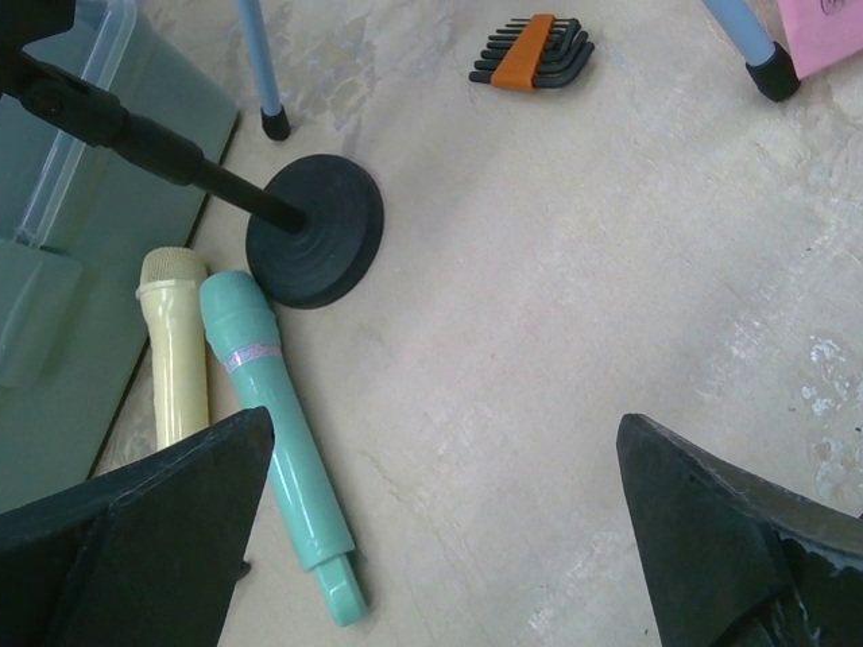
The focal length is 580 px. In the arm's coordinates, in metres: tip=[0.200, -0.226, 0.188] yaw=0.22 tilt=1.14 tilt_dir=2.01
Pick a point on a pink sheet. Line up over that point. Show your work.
Pink sheet: at (836, 27)
Spot straight below the gripper: (602, 451)
Error right in the image ≈ 0.133 m
Error up in the image ≈ 0.210 m
Image right, in the arm's axes = (cos(yaw), sin(yaw)) = (cos(0.22), sin(0.22)) = (0.976, 0.218)
Image up, in the arm's axes = (-sin(yaw), cos(yaw)) = (-0.218, 0.976)
Move = error right × image right + error up × image up = 0.133 × (0.976, 0.218) + 0.210 × (-0.218, 0.976) = (0.084, 0.234) m
Goal = tip + move = (0.200, -0.226) + (0.084, 0.234) = (0.284, 0.008) m
Distance to move = √(0.084² + 0.234²) = 0.249 m
Lined up before the move (within 0.02 m)? 0.249 ≥ 0.02, so no
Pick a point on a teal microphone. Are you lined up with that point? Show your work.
Teal microphone: at (240, 324)
Spot straight below the gripper: (602, 451)
Error right in the image ≈ -0.220 m
Error up in the image ≈ 0.081 m
Image right, in the arm's axes = (cos(yaw), sin(yaw)) = (cos(0.22), sin(0.22)) = (0.976, 0.218)
Image up, in the arm's axes = (-sin(yaw), cos(yaw)) = (-0.218, 0.976)
Move = error right × image right + error up × image up = -0.220 × (0.976, 0.218) + 0.081 × (-0.218, 0.976) = (-0.232, 0.031) m
Goal = tip + move = (0.200, -0.226) + (-0.232, 0.031) = (-0.032, -0.195) m
Distance to move = √((-0.232)² + 0.031²) = 0.234 m
Lined up (within 0.02 m)? 0.234 ≥ 0.02, so no
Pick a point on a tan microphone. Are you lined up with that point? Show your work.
Tan microphone: at (173, 272)
Spot straight below the gripper: (602, 451)
Error right in the image ≈ -0.284 m
Error up in the image ≈ 0.123 m
Image right, in the arm's axes = (cos(yaw), sin(yaw)) = (cos(0.22), sin(0.22)) = (0.976, 0.218)
Image up, in the arm's axes = (-sin(yaw), cos(yaw)) = (-0.218, 0.976)
Move = error right × image right + error up × image up = -0.284 × (0.976, 0.218) + 0.123 × (-0.218, 0.976) = (-0.304, 0.058) m
Goal = tip + move = (0.200, -0.226) + (-0.304, 0.058) = (-0.104, -0.168) m
Distance to move = √((-0.304)² + 0.058²) = 0.309 m
Lined up (within 0.02 m)? 0.309 ≥ 0.02, so no
